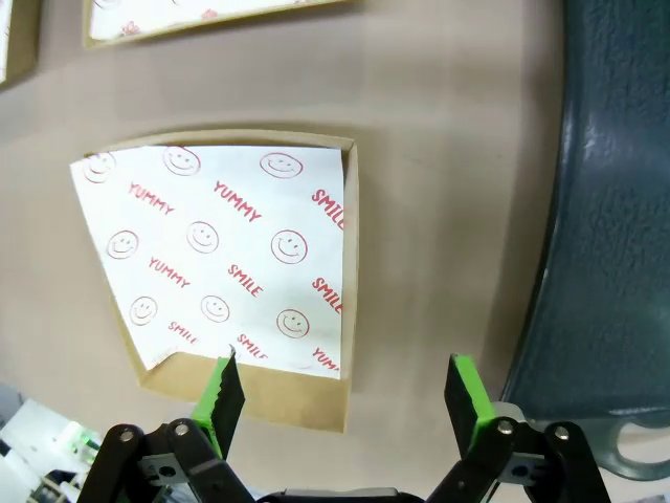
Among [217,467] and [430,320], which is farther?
[430,320]

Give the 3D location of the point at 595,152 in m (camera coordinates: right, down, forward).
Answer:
(0.107, -0.045, 0.130)

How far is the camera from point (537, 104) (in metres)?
0.132

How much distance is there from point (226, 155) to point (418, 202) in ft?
0.272

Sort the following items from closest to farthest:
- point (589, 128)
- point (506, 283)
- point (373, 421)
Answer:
1. point (589, 128)
2. point (506, 283)
3. point (373, 421)

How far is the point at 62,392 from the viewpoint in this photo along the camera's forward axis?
0.287 m

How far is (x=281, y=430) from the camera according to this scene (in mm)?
232

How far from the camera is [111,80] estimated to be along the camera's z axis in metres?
0.158

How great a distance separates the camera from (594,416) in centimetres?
18.4

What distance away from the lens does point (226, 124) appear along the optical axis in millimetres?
159

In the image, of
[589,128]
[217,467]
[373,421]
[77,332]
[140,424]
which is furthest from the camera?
[140,424]

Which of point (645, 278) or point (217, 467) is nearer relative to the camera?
point (217, 467)

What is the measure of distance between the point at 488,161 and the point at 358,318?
0.312ft

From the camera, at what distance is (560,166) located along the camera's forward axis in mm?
136

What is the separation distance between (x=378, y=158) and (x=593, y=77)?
10.0 cm

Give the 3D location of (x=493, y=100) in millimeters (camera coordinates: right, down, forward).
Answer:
(62, -64, 135)

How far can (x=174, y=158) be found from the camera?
5.92 inches

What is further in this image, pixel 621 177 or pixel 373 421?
pixel 373 421

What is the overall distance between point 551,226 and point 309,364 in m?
0.141

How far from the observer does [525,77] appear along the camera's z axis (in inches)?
5.05

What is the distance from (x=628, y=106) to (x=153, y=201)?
0.722ft

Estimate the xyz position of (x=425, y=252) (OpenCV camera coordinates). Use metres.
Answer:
(0.038, -0.004, 0.166)

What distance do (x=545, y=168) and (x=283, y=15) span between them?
128 mm
